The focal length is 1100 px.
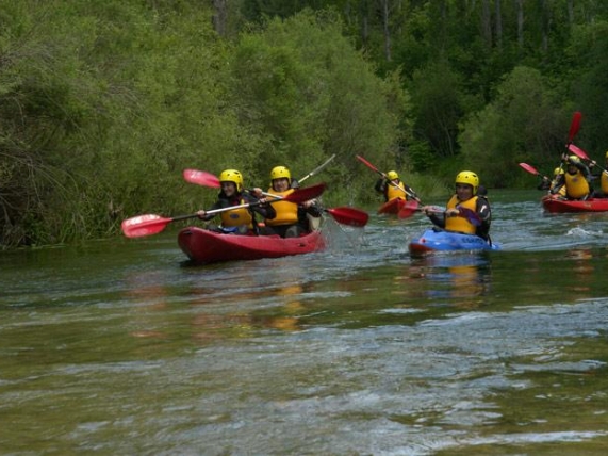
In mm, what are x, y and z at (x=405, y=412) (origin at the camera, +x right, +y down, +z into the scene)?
(438, 799, 4743)

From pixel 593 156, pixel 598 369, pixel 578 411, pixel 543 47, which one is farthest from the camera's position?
pixel 543 47

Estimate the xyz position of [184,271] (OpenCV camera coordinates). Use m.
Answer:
(-1.39, 0.50, 12.80)

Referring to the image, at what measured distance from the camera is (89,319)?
8506 millimetres

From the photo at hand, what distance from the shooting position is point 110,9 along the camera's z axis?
22252 millimetres

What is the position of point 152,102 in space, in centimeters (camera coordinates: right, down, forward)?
(-273, -226, 1985)

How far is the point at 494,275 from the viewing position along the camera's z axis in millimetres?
10712

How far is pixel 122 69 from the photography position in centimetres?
1936

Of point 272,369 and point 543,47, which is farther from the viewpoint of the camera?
point 543,47

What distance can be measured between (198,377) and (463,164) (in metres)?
58.2

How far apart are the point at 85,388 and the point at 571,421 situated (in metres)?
2.45

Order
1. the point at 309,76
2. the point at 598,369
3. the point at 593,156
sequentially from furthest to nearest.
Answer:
the point at 593,156, the point at 309,76, the point at 598,369

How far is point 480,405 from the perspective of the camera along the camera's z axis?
482cm

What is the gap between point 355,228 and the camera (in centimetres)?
1701

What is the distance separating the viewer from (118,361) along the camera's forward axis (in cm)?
636

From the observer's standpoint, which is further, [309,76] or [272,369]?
[309,76]

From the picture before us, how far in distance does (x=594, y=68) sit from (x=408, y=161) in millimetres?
11129

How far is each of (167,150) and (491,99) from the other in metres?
50.0

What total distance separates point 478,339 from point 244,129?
67.3ft

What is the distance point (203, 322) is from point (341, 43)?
30490mm

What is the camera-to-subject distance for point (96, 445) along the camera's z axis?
4402 millimetres

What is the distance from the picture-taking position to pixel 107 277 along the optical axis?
12.3 metres

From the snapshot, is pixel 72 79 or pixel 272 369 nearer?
pixel 272 369
